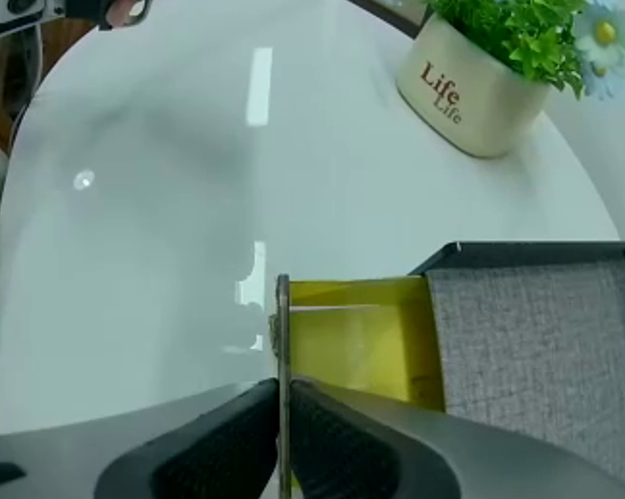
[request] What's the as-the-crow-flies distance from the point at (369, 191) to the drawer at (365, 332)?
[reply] ~10 cm
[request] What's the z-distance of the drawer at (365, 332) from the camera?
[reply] ~15 cm
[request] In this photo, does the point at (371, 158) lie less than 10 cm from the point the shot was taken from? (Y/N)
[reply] N
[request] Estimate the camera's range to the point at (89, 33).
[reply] ~26 cm
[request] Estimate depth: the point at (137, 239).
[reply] ~17 cm
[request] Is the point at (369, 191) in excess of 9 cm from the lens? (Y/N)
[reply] Y
